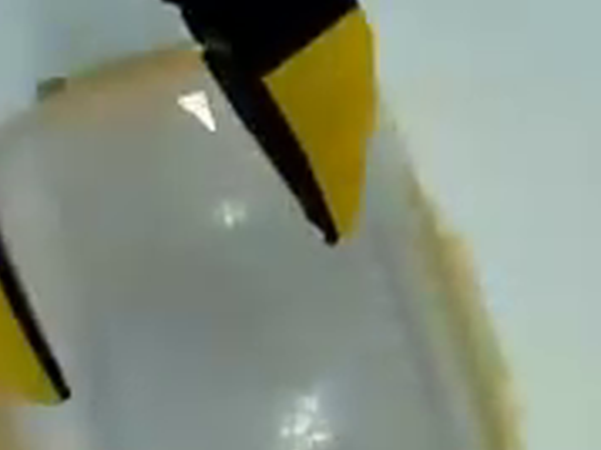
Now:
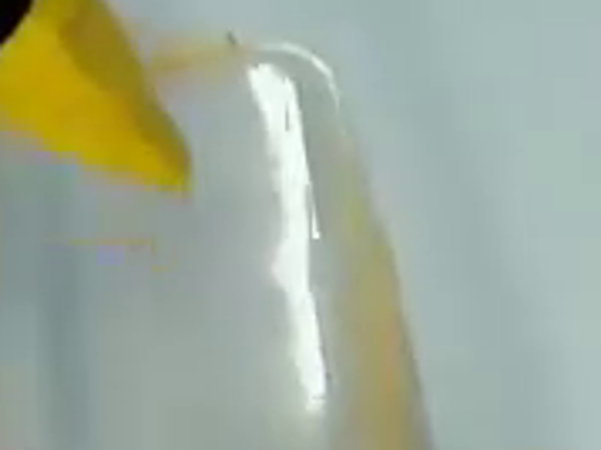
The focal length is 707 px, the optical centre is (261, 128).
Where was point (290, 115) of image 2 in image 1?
hidden
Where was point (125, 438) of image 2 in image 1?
out of view
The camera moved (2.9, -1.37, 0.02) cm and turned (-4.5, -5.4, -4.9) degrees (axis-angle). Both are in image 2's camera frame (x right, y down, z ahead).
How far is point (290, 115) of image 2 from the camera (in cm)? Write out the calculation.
Match in image 1: hidden, so can't triangulate
Depth by eye: about 24.9 cm
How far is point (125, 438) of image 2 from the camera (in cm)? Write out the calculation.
Match in image 1: out of view, so can't triangulate
Depth by eye: about 21.1 cm
